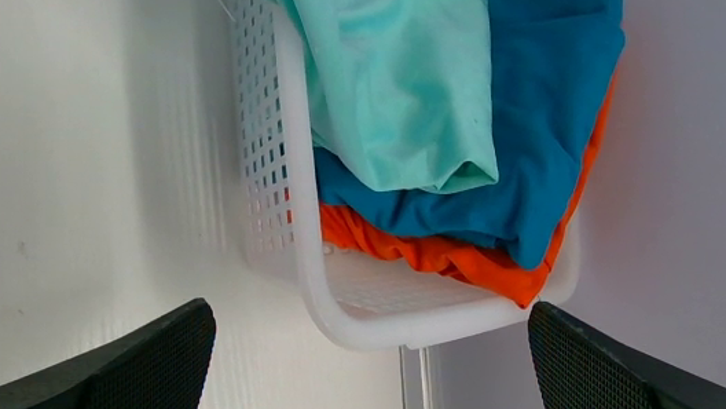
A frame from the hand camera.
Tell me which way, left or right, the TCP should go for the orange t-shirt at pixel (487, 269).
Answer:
right
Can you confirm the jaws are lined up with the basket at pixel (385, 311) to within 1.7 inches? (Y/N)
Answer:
N
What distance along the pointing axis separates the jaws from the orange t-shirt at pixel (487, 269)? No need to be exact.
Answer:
about 5 inches
